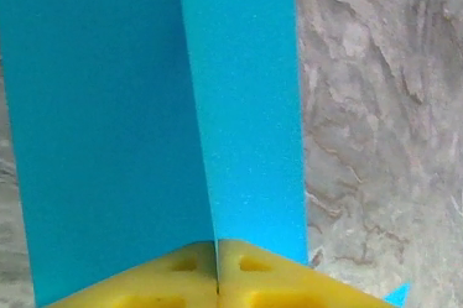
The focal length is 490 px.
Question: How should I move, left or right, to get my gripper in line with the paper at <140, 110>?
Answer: left

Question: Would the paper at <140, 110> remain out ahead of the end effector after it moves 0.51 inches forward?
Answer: yes

